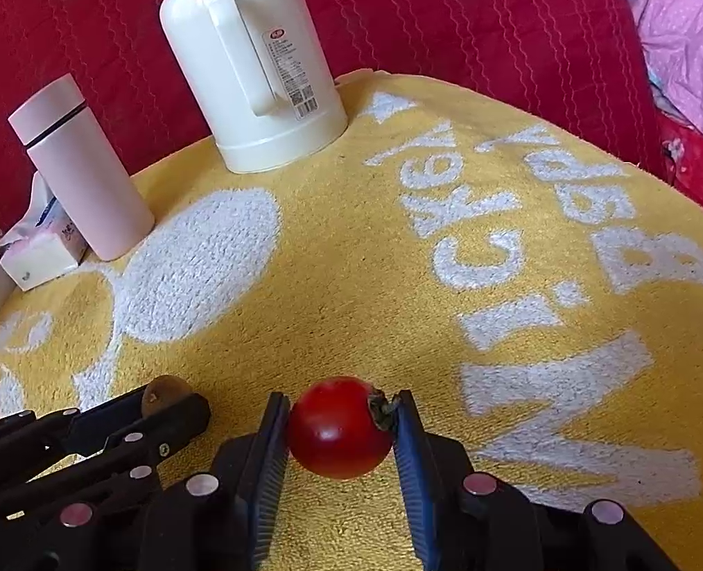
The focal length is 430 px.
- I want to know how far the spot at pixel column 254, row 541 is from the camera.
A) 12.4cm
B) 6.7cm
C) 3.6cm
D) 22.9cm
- B)
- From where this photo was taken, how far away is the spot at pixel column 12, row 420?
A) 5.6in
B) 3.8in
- A)
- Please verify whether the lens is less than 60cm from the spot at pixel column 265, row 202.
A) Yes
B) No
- A)
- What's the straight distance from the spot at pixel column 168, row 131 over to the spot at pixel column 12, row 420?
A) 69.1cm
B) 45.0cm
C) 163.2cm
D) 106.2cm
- A)
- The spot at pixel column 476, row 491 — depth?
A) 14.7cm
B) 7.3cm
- B)
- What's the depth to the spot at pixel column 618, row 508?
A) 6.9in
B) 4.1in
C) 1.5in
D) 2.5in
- D)
